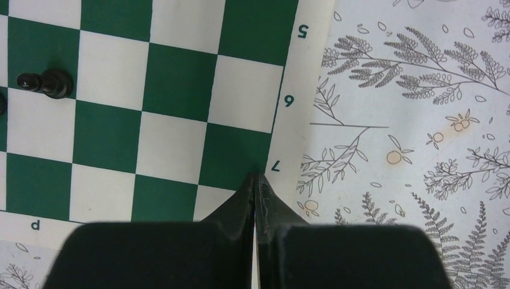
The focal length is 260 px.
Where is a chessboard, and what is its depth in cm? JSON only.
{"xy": [181, 115], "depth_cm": 14.6}
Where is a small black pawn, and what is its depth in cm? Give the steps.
Location: (52, 82)
Edges: (42, 91), (49, 69)
Size in the image = sqrt((49 - 42)^2 + (91 - 69)^2) = 23 px
Physical size: about 1.2 cm
Distance = focal length * physical size / size in the image = 260 * 1.2 / 23 = 13.6 cm
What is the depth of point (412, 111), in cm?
14.7
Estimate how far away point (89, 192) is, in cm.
15.4
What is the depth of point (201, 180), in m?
0.15
